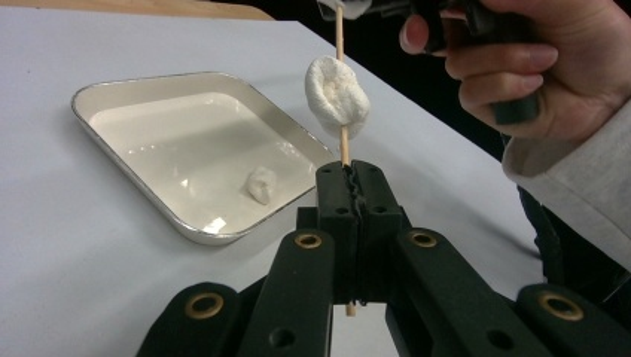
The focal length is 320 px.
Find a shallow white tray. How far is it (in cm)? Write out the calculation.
Pixel: (186, 130)
Opposite edges: (142, 79), (275, 211)
Apparent size = √((275 − 142)² + (211 − 79)²) = 187 px
Real size ≈ 14.5 cm
Depth = focal length × real size / apparent size = 320 × 14.5 / 187 = 24.8 cm
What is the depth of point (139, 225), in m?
0.180
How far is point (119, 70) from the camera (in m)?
0.273
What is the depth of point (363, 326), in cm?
19.6
